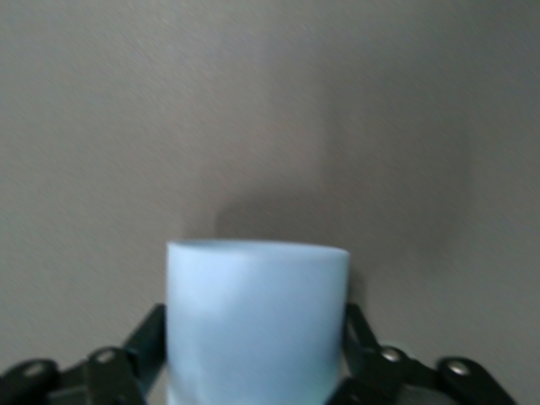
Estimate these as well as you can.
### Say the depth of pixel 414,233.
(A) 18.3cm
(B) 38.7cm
(A) 18.3cm

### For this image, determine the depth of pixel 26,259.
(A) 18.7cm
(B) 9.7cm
(A) 18.7cm

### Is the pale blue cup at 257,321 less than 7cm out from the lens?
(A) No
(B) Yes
(A) No

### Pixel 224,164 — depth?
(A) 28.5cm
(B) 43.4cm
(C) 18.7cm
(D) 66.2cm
(C) 18.7cm

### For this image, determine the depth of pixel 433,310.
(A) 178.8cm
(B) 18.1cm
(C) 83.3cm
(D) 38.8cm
(B) 18.1cm

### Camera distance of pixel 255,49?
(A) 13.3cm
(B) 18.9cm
(B) 18.9cm

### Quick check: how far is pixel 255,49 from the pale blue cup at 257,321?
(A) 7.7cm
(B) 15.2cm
(B) 15.2cm

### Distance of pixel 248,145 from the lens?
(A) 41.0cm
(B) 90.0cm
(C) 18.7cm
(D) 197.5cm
(C) 18.7cm

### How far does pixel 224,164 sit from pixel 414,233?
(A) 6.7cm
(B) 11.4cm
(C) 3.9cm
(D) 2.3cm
(B) 11.4cm

